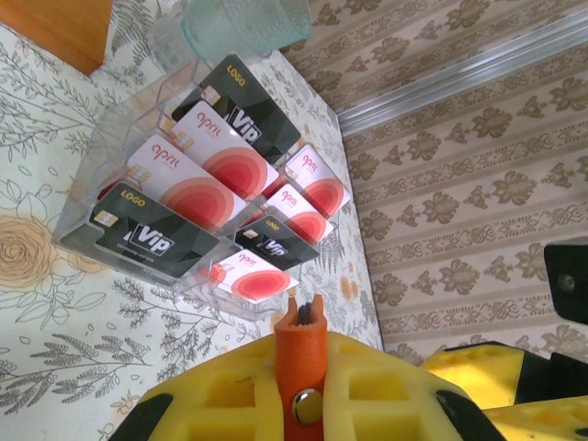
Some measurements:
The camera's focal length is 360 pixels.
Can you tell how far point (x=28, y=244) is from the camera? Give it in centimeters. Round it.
20 cm.
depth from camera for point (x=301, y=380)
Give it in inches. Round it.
3 in.
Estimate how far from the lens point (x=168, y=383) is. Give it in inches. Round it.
3 in.
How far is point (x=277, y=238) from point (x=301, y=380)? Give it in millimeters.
243 mm.
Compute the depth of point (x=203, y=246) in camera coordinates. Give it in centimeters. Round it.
26 cm.
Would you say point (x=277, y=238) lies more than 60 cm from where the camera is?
No.
